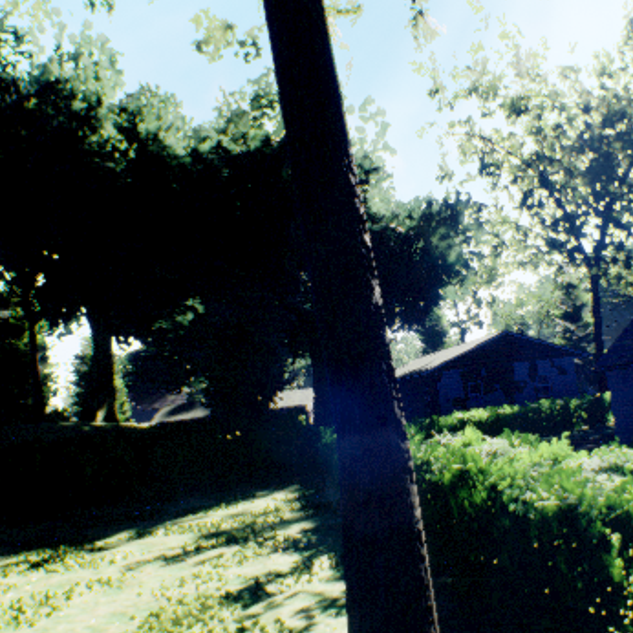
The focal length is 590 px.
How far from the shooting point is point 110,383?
161 ft

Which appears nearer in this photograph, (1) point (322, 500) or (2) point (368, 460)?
(2) point (368, 460)

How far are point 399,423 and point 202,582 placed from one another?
9.24 metres

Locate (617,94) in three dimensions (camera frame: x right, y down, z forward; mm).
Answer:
(20034, -14764, 36322)

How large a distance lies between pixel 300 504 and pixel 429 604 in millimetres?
16305

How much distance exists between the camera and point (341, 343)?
15.9 feet

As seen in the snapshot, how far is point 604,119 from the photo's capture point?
33774mm

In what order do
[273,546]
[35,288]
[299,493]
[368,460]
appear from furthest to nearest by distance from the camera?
[35,288]
[299,493]
[273,546]
[368,460]

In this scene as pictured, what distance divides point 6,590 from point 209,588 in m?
5.36

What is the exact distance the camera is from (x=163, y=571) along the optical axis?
45.8 feet

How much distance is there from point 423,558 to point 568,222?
122 ft

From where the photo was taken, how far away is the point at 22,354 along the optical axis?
75.5 m

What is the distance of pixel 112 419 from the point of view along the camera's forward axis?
48.7m

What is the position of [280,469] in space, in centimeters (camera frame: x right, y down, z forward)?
(-153, 761, 2952)

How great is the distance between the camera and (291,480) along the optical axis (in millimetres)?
26567

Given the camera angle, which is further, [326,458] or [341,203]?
[326,458]

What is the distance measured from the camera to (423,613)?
14.6 feet

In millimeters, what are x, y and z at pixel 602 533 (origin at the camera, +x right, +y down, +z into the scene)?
(2532, 1926, 4759)

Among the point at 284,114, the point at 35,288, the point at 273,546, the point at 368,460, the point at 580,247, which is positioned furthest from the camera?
the point at 35,288

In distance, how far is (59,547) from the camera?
61.7 feet

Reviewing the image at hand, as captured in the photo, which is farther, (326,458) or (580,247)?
(580,247)

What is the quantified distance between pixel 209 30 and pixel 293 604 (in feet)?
30.9

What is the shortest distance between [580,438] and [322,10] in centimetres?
2759
